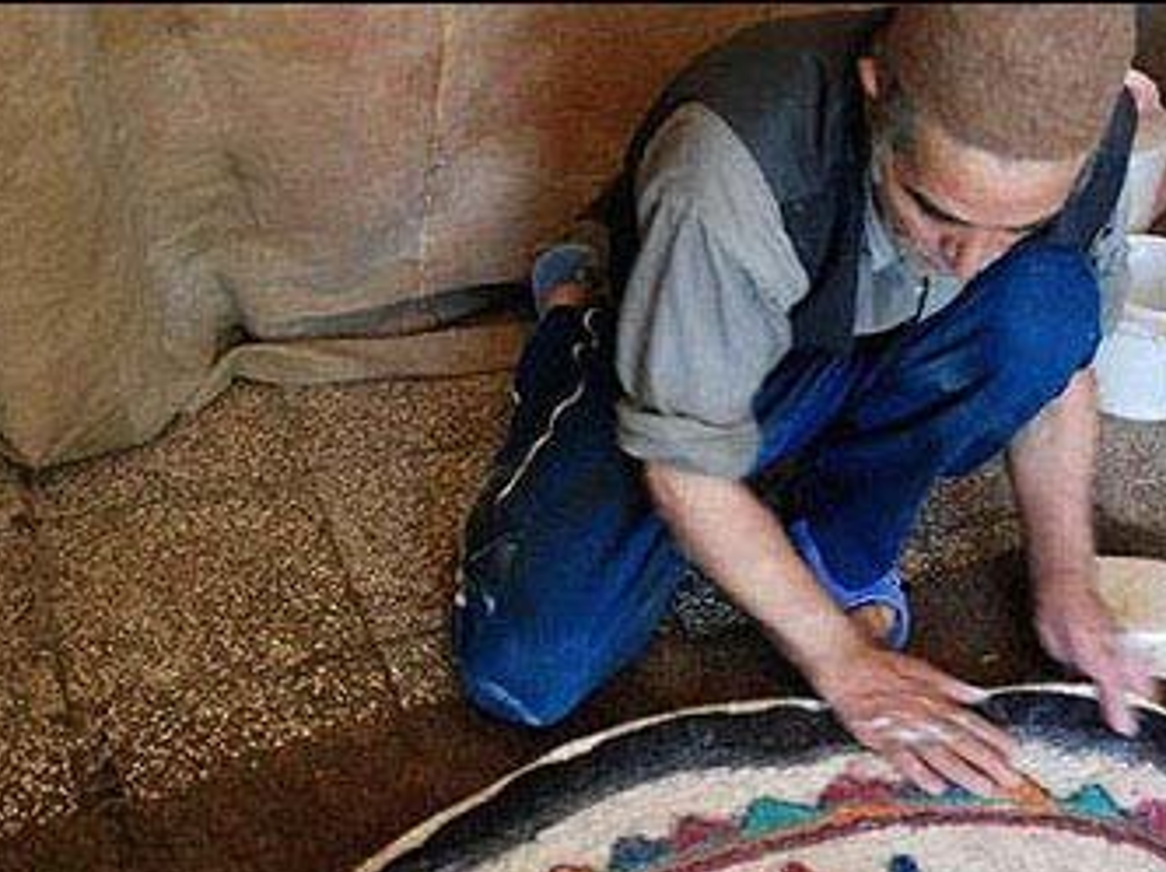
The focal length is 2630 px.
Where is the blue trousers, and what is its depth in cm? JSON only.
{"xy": [814, 467], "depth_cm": 233.6}
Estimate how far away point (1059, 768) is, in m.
2.25
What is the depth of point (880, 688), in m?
2.19
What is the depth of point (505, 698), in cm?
225.0
